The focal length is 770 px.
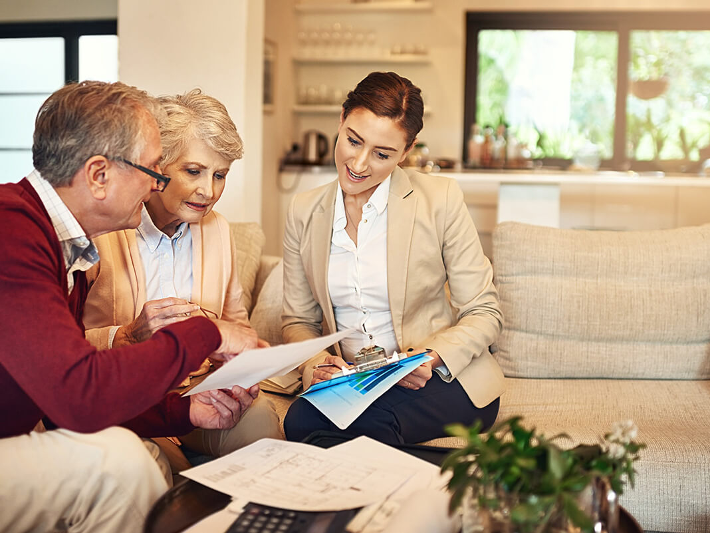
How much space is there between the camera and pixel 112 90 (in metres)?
1.38

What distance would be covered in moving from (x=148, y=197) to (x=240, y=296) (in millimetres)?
627

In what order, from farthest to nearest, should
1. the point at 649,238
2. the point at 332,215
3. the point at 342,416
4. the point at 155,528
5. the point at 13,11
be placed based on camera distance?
the point at 13,11, the point at 649,238, the point at 332,215, the point at 342,416, the point at 155,528

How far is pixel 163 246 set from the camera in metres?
1.89

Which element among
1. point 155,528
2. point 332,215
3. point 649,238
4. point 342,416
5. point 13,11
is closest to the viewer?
point 155,528

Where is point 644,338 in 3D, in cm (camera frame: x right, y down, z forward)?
(87, 22, 234)

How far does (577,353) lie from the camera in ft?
7.73

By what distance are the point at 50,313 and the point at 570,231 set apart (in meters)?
1.77

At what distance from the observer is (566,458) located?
0.97m

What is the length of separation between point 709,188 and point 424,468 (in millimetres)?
5204

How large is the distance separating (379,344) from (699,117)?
4841 millimetres

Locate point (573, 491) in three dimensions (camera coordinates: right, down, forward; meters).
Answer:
(0.27, 0.27, 0.95)

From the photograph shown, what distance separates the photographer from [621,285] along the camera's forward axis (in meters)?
2.37

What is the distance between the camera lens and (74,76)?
582cm

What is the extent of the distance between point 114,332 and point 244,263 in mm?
890

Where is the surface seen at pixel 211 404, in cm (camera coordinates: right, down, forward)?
(-30, 29, 164)

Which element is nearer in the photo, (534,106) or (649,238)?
(649,238)

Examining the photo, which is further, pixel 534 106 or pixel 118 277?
pixel 534 106

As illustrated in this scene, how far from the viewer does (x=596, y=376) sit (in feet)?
7.76

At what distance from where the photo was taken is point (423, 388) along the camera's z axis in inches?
74.7

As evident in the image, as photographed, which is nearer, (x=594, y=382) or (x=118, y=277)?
(x=118, y=277)

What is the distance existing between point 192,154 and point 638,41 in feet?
16.7

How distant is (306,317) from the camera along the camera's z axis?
84.4 inches
